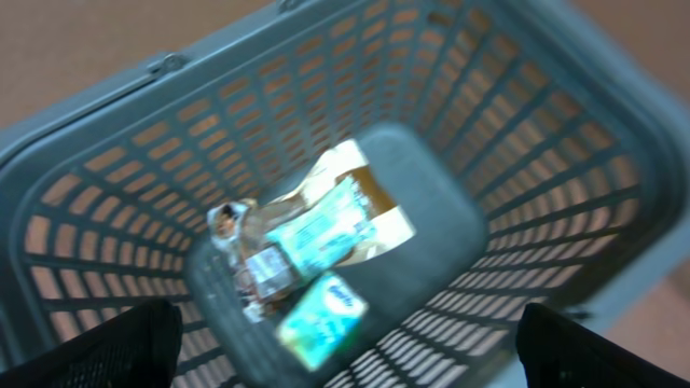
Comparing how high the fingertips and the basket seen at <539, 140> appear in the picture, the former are lower.
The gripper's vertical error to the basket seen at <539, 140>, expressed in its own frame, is 2.5 cm down.
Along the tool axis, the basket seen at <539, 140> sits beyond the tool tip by 24.1 cm.
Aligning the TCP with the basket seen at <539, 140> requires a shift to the right.
